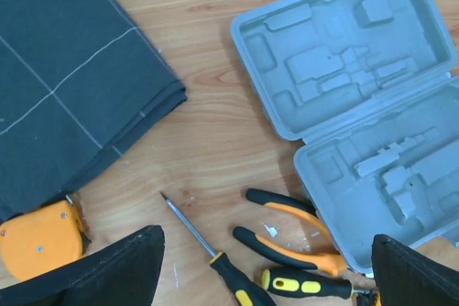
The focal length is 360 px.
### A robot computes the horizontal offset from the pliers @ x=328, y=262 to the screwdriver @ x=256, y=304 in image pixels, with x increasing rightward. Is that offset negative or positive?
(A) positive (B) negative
B

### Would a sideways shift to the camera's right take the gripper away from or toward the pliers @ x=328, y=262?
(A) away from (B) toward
B

